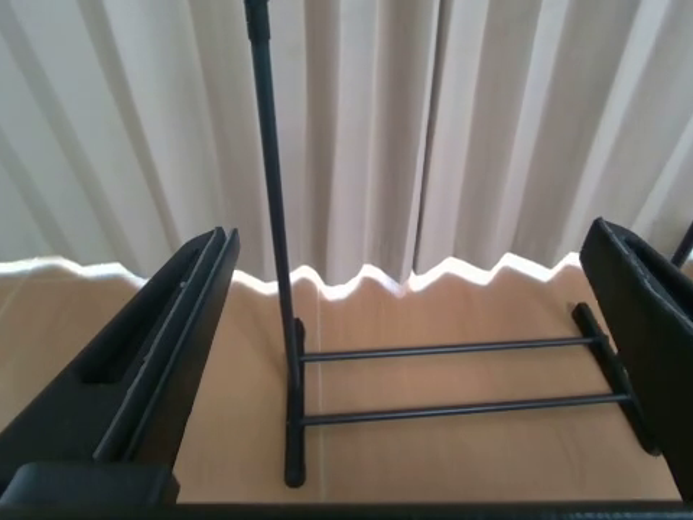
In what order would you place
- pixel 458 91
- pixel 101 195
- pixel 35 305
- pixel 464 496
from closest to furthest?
pixel 464 496 → pixel 458 91 → pixel 101 195 → pixel 35 305

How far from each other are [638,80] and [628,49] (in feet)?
0.486

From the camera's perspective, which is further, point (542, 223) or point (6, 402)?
point (542, 223)

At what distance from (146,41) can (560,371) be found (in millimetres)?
1144

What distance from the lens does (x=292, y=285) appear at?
134.0 centimetres

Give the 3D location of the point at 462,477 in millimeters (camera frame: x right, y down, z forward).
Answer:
(234, 436, 930)

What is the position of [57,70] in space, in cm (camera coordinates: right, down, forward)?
(-56.9, -37.5, 95.6)

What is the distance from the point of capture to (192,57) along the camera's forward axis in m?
0.933

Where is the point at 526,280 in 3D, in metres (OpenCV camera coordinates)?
(0.525, 0.060, 1.348)

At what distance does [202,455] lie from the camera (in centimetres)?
98.3

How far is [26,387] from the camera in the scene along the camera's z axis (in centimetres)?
112.2

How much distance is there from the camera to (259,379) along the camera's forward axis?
3.661ft

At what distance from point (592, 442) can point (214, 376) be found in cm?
85.9

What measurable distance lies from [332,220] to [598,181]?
28.51 inches

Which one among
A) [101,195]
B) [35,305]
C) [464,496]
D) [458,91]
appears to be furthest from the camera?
[35,305]

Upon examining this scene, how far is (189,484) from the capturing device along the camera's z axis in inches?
37.03

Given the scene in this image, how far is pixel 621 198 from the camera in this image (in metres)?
1.241

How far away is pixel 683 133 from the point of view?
1.091 metres

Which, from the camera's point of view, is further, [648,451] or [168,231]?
[168,231]

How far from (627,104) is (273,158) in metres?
0.914

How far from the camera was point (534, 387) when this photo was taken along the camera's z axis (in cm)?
108.1

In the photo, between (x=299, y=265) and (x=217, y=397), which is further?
(x=299, y=265)

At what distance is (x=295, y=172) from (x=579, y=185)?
71.4 centimetres
